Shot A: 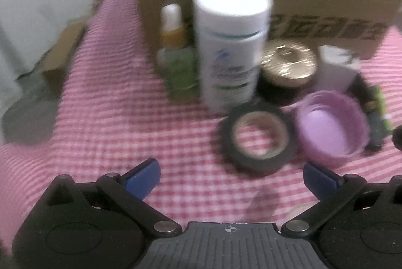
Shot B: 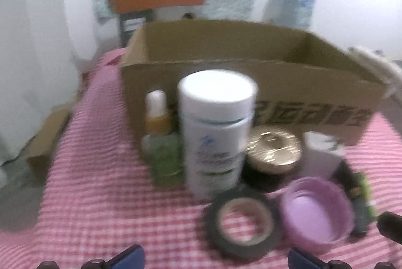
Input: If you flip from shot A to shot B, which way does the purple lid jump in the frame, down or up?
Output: down
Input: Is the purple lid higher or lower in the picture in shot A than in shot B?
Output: higher
